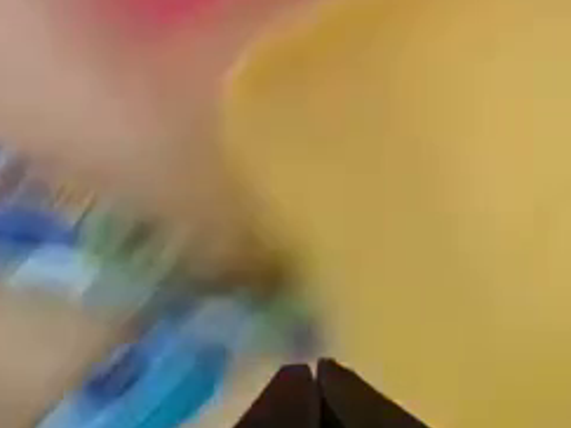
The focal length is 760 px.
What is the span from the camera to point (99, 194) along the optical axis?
24.5 centimetres

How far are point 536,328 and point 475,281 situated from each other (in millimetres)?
30

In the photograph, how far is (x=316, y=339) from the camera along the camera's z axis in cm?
26.8

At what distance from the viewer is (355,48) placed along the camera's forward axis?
0.27 meters

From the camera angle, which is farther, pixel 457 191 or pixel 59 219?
pixel 457 191

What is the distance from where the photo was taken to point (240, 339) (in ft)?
0.83

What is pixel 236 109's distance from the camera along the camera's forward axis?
256mm

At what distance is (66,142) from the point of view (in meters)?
0.24

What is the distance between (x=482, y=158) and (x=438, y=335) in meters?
0.07

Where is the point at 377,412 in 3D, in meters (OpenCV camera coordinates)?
(0.010, 0.022, 0.085)

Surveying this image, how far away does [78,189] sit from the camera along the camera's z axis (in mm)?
243

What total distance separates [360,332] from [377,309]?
1.0 cm

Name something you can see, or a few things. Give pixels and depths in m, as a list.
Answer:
- blue bar (97,412): 0.229 m
- blue-and-orange bar (27,222): 0.238 m

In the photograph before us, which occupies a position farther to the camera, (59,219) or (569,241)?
(569,241)

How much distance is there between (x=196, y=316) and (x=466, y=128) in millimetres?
117

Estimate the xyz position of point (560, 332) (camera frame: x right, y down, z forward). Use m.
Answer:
(0.102, 0.045, 0.287)

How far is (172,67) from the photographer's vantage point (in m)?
0.25
